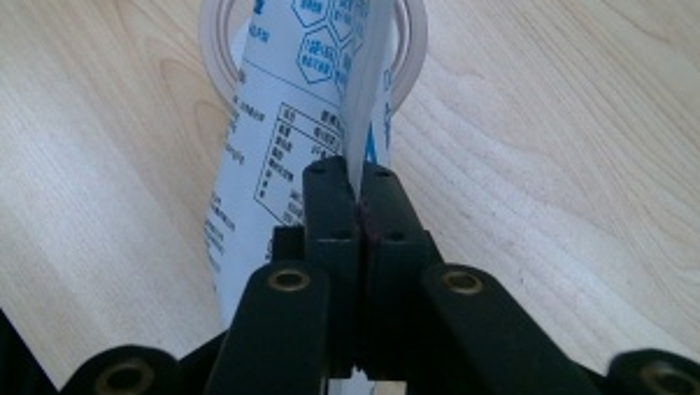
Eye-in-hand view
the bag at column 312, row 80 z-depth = 5.1 inches
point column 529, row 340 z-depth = 2.5 inches
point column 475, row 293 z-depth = 2.9 inches
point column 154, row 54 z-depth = 10.0 inches
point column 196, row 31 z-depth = 10.1 inches
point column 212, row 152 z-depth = 10.0 inches
